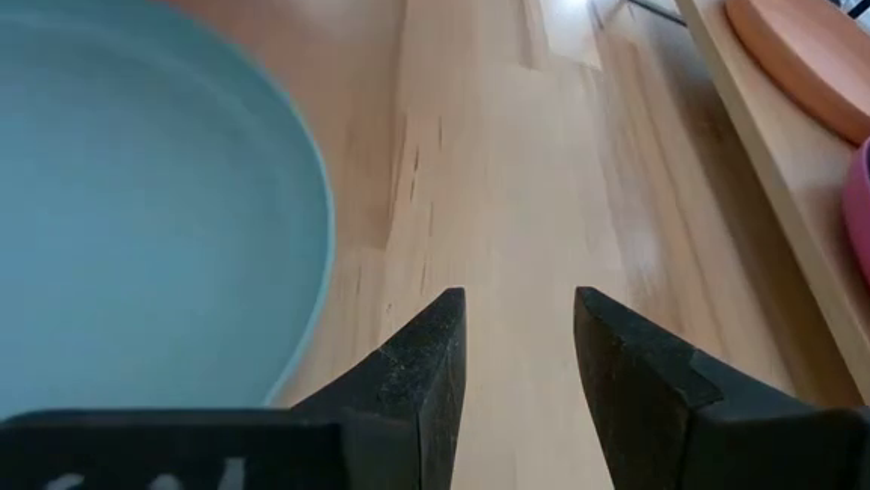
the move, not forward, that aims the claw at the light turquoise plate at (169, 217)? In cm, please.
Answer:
left: 10.8, up: 0.3
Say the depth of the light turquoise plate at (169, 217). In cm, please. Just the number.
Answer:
15.2
